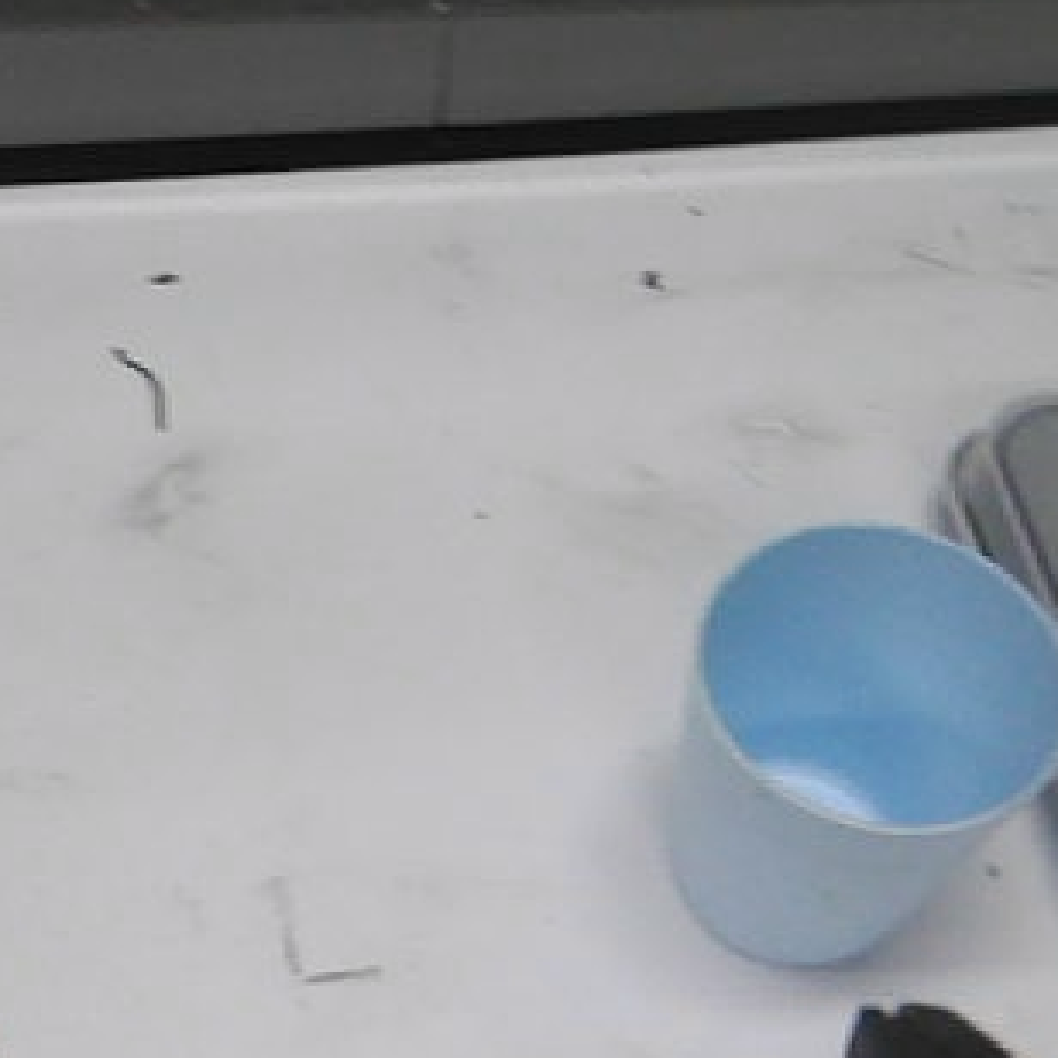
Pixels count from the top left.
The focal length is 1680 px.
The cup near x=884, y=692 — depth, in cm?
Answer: 39.1 cm
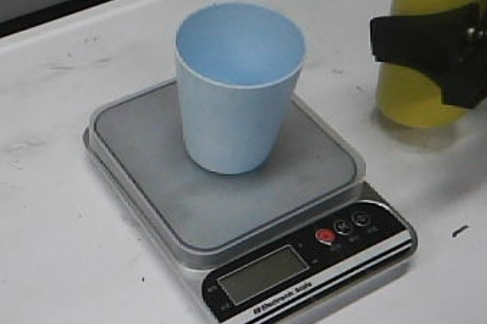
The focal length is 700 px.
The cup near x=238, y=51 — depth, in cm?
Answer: 43.8 cm
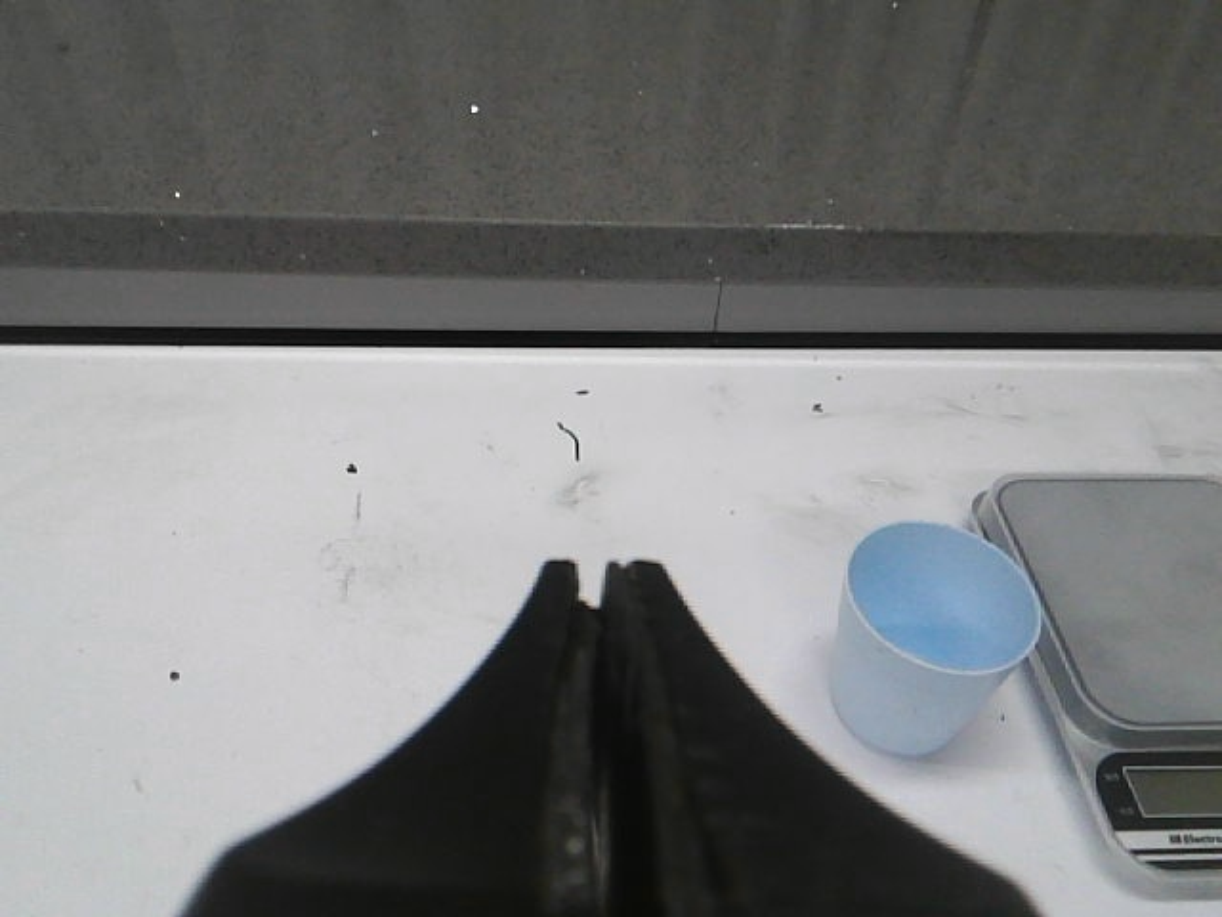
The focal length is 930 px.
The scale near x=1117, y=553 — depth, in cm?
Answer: 45.4 cm
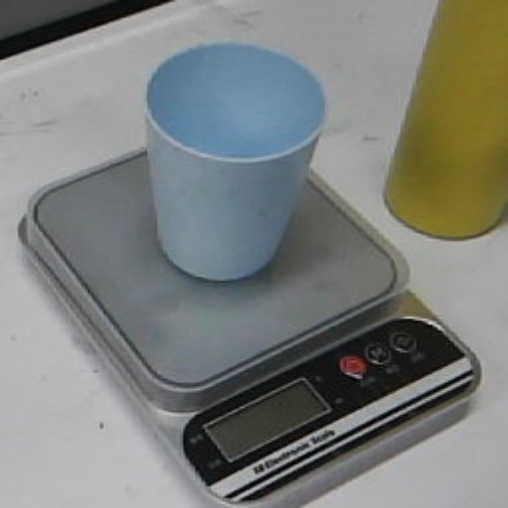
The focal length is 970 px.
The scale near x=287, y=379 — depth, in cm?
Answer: 43.5 cm
